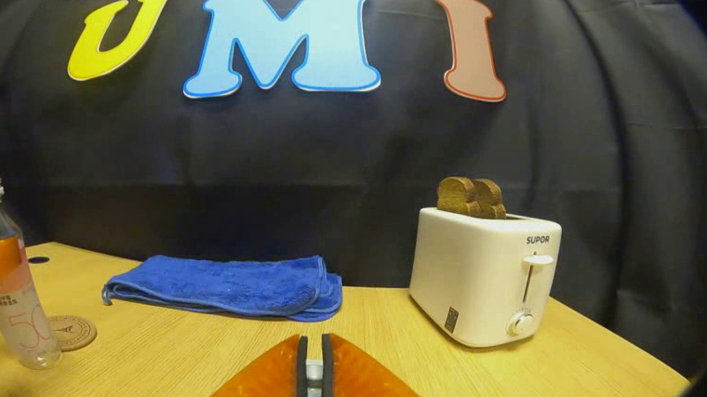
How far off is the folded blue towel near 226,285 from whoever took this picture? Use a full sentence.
The camera's distance to the folded blue towel near 226,285 comes out to 0.367 m.

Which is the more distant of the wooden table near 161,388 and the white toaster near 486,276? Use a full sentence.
Of the wooden table near 161,388 and the white toaster near 486,276, the more remote from the camera is the white toaster.

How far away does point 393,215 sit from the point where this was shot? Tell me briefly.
Measured from the camera, point 393,215 is 0.479 m away.

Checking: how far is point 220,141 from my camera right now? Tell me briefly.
Measured from the camera, point 220,141 is 0.442 m away.

